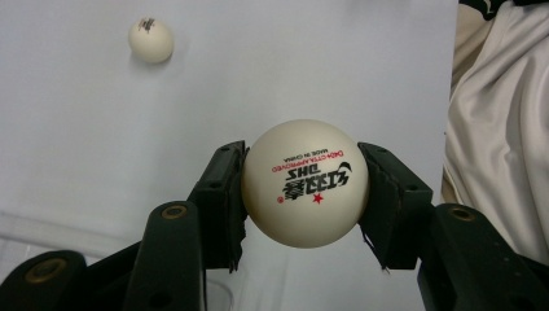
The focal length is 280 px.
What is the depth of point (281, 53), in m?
0.285
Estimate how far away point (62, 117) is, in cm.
27.8
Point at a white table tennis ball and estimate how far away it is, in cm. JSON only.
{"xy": [149, 36], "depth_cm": 25.1}
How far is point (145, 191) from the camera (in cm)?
26.6
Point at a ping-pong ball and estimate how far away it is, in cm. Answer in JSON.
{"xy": [303, 182], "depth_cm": 6.5}
